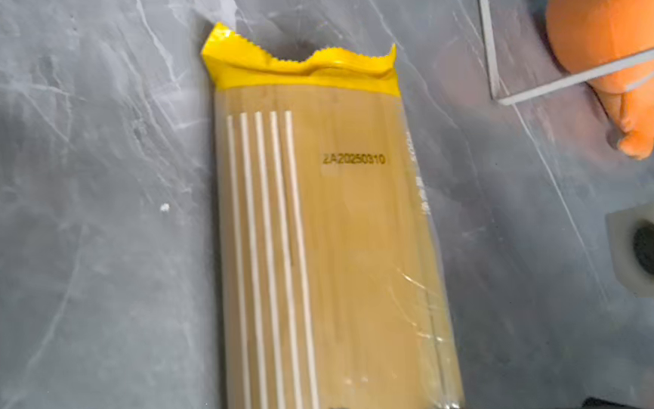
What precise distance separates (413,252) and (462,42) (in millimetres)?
222

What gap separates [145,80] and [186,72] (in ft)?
0.066

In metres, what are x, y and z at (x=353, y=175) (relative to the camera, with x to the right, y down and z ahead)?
(0.008, -0.011, 0.203)

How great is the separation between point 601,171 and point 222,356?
0.464 m

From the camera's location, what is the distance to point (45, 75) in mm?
150

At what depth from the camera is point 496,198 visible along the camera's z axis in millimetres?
372

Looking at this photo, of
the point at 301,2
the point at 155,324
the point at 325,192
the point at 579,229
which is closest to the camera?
the point at 155,324

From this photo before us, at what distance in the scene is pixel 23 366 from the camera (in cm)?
13.5

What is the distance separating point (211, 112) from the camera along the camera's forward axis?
0.656 ft

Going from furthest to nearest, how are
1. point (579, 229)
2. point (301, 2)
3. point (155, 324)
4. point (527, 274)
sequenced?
1. point (579, 229)
2. point (527, 274)
3. point (301, 2)
4. point (155, 324)

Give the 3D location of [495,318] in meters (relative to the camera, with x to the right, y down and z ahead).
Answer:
(0.095, 0.062, 0.340)

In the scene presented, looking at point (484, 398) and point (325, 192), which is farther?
point (484, 398)

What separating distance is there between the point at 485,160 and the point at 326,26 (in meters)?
0.159

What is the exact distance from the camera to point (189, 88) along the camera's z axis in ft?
0.635

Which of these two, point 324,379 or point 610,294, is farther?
point 610,294

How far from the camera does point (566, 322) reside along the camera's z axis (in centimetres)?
41.4

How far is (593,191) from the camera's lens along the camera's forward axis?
512 millimetres

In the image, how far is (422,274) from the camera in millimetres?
211

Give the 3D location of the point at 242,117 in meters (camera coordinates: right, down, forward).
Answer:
(-0.034, -0.031, 0.190)

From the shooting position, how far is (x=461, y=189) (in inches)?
13.39

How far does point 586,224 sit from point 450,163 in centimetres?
20.4

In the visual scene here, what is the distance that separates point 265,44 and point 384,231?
0.316 feet
